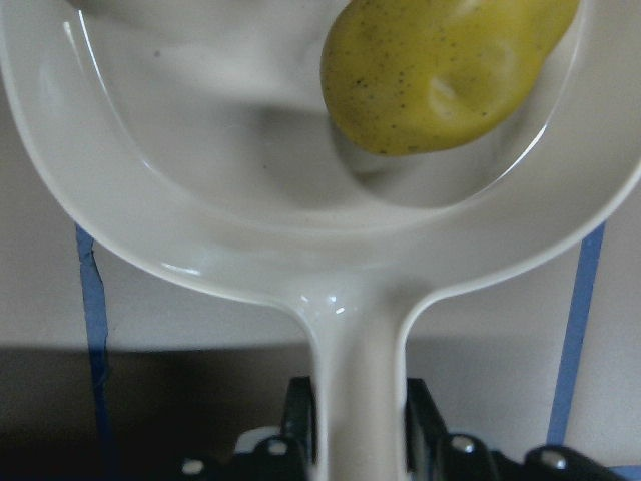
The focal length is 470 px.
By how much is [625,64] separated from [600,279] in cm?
10.8

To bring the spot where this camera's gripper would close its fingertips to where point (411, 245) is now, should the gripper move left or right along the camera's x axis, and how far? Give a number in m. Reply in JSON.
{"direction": "right", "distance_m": 0.023}

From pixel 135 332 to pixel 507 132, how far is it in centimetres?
19.3

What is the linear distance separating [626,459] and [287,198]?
235mm

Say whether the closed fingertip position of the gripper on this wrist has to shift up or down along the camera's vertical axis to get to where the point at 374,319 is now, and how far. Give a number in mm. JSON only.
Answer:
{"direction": "up", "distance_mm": 34}

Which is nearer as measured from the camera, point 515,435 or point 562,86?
point 562,86

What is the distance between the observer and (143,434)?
9.48 inches

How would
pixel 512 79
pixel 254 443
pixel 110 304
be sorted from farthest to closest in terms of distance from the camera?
pixel 110 304
pixel 512 79
pixel 254 443

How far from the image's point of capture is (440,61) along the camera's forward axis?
140 millimetres

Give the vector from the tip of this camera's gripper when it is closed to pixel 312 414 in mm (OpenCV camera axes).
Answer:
(-15, -7, -22)

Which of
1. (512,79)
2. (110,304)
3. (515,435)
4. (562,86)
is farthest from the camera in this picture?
(515,435)

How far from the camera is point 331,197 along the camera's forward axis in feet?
0.65

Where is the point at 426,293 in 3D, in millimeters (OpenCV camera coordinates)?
(33, 16, 146)

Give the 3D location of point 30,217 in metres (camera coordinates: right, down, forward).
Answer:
(-0.132, -0.011, 0.211)

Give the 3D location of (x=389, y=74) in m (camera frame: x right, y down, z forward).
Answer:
(0.021, -0.051, 0.143)

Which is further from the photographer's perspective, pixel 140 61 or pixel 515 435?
pixel 515 435

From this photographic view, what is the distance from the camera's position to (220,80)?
0.19 meters

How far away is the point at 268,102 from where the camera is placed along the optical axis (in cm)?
18.8

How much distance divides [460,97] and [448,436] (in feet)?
0.32

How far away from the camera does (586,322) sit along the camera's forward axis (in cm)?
23.3

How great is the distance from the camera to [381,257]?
0.18m

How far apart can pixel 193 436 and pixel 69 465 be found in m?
0.07

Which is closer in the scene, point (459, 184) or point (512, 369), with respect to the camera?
point (459, 184)

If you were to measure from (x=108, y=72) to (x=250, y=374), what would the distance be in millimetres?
151

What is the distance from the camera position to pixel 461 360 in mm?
237

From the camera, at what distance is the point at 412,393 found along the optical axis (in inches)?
5.78

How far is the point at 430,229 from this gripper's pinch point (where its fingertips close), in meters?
0.08
